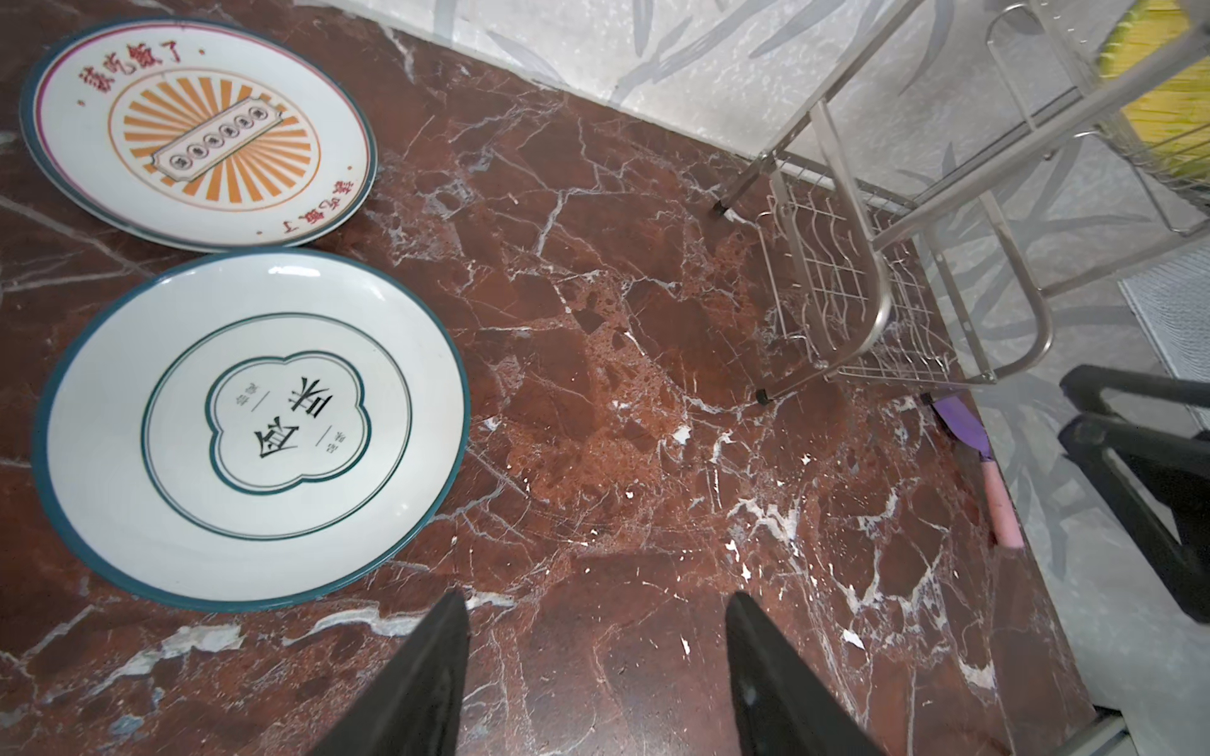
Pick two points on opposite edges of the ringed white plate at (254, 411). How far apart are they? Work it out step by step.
True size ≈ 19.4 cm
Opposite edges: (238, 253), (263, 608)
Size in pixels = √((263 − 238)² + (608 − 253)²) = 356 px
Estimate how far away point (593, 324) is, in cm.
38.9
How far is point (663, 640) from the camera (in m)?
0.322
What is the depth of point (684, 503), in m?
0.369
